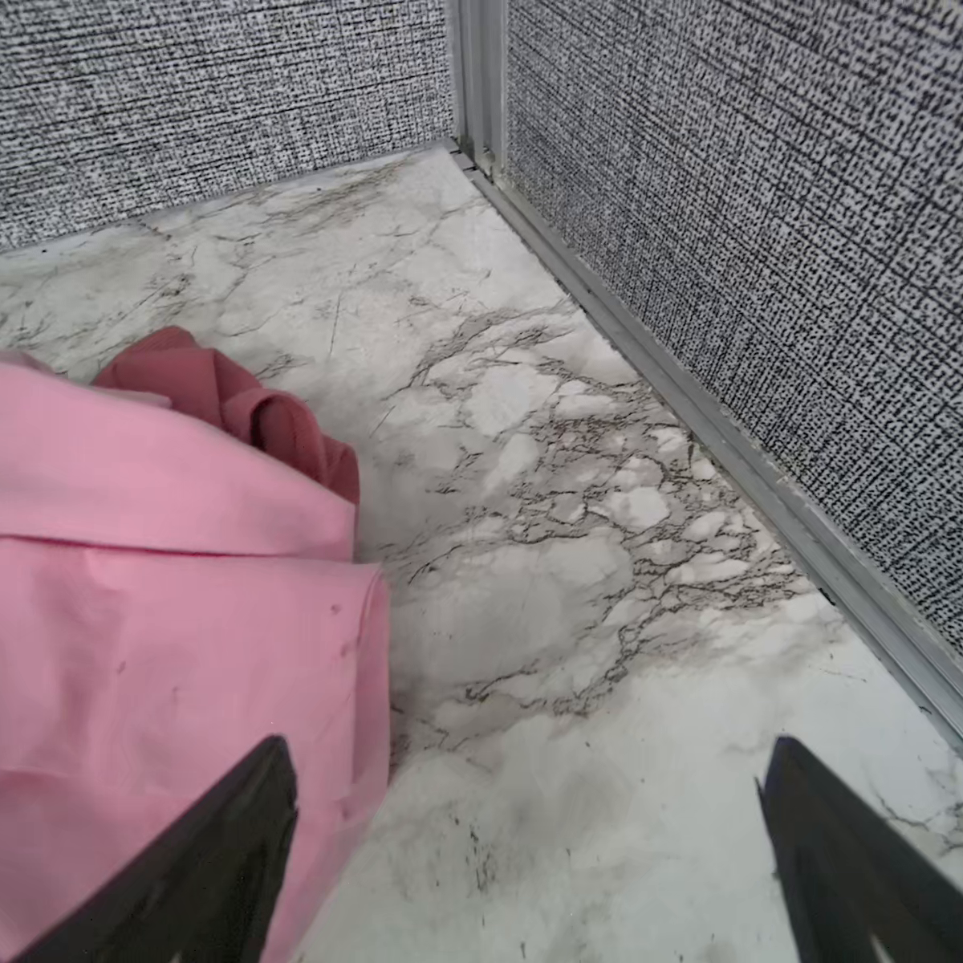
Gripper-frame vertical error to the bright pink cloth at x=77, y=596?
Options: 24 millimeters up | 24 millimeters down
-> 24 millimeters down
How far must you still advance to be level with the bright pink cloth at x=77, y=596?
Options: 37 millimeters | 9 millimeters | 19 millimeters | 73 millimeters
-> 73 millimeters
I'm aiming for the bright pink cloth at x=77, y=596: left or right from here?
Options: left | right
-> left
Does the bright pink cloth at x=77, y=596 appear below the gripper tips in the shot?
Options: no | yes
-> no
